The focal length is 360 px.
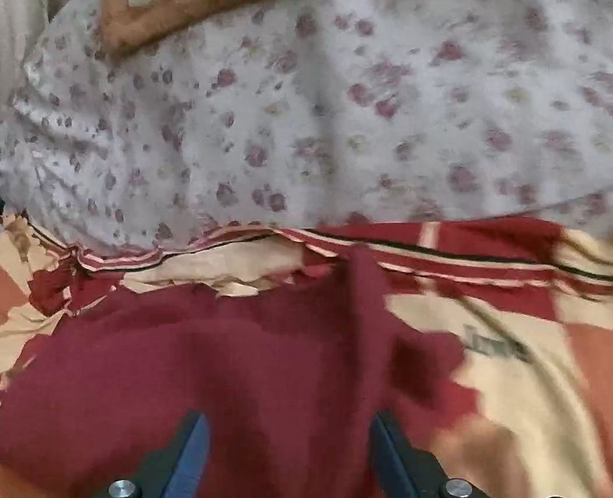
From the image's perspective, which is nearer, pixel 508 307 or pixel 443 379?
pixel 443 379

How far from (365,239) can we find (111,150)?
0.424 meters

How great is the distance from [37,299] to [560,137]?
29.47 inches

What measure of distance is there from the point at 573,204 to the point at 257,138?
0.346 metres

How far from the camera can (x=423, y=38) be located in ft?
1.078

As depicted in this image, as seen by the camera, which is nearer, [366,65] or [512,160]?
[512,160]

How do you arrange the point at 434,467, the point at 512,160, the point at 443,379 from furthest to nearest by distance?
the point at 512,160
the point at 443,379
the point at 434,467

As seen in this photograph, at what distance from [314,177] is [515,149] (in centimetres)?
21.4

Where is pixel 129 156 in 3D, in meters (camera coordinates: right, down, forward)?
(-0.260, -0.151, 0.487)

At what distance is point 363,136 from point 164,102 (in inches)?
10.76

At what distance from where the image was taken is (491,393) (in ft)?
0.687

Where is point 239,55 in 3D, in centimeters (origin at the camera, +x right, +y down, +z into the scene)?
(-7.5, -24.0, 39.0)

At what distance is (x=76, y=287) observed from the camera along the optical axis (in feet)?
1.586

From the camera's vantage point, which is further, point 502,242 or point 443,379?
point 502,242

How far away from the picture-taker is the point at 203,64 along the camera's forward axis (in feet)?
1.328

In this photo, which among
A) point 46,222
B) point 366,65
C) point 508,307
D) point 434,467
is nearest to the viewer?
point 434,467

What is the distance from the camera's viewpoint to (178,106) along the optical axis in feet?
1.408

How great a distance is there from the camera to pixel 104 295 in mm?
458

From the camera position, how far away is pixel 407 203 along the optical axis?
1.160ft

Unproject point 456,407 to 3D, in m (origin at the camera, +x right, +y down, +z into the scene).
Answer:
(0.101, 0.099, 0.206)

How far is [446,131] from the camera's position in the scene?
333 millimetres

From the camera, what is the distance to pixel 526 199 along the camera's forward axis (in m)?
0.309

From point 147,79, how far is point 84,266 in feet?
1.001
